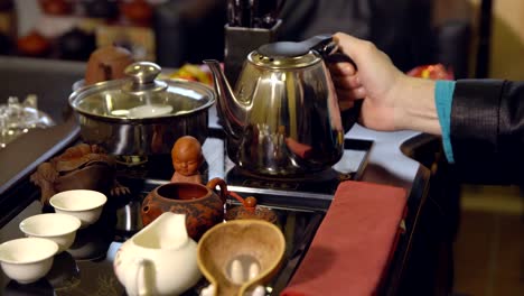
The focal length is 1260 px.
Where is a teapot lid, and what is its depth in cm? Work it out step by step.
Pixel: (292, 53)
Endpoints: (250, 59), (334, 45)
Size in pixels = sqrt((334 - 250)^2 + (59 - 45)^2) = 85 px
Physical size: about 10.3 cm
Depth = focal length * physical size / size in pixels = 1260 * 10.3 / 85 = 152.7 cm
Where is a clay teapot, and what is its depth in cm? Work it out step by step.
Pixel: (188, 204)
Endpoints: (142, 204), (223, 204)
Size in pixels = 223 - 142 = 81 px
Physical size: about 8.8 cm
Depth = focal length * physical size / size in pixels = 1260 * 8.8 / 81 = 136.9 cm
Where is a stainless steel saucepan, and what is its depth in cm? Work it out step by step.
Pixel: (142, 111)
Endpoints: (78, 116), (212, 104)
Size in pixels = sqrt((212 - 78)^2 + (116 - 104)^2) = 135 px
Physical size: about 16.9 cm
Depth = focal length * physical size / size in pixels = 1260 * 16.9 / 135 = 157.7 cm
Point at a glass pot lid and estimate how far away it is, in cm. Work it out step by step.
Pixel: (141, 96)
Endpoints: (69, 99), (214, 94)
Size in pixels = sqrt((214 - 69)^2 + (99 - 94)^2) = 145 px
Physical size: about 18.4 cm
Depth = focal length * physical size / size in pixels = 1260 * 18.4 / 145 = 159.9 cm
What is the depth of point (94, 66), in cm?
174.7
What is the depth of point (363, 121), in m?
1.774
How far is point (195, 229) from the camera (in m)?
1.357
